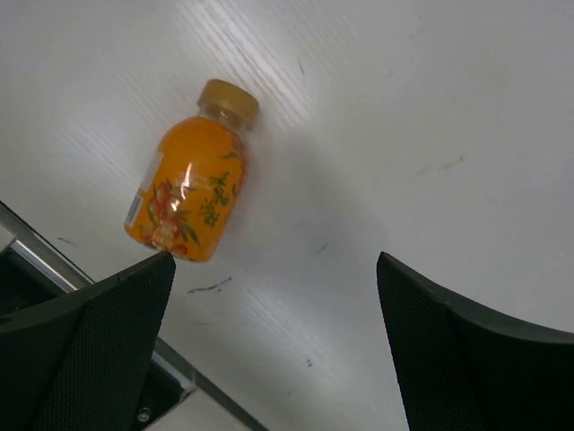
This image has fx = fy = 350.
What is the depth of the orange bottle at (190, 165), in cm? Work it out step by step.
Actual size ≈ 5.6 cm
Edges: (157, 151), (241, 187)
Size in the image = √((241 − 157)² + (187 − 151)²) = 91 px
Distance = focal length × actual size / size in the image = 350 × 5.6 / 91 = 21.5 cm
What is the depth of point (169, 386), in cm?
32.6
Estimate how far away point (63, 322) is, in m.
0.08
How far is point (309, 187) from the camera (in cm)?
28.7
